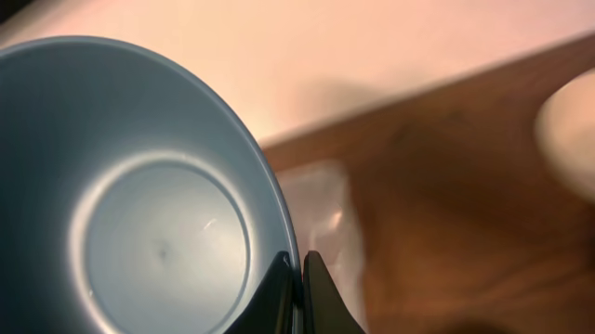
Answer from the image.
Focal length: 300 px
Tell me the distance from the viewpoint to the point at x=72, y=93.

I'd estimate 0.123 m.

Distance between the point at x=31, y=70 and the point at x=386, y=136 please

Roughly 0.453 m.

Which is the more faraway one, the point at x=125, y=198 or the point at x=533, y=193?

Looks like the point at x=533, y=193.

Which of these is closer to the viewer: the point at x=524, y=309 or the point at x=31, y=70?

The point at x=31, y=70 is closer.

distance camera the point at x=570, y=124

0.366 m.

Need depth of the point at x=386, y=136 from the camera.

About 0.491 m from the camera.

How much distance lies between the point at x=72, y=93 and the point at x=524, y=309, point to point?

Around 0.415 m.

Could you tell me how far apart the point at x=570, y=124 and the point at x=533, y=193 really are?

My estimate is 0.100 m.

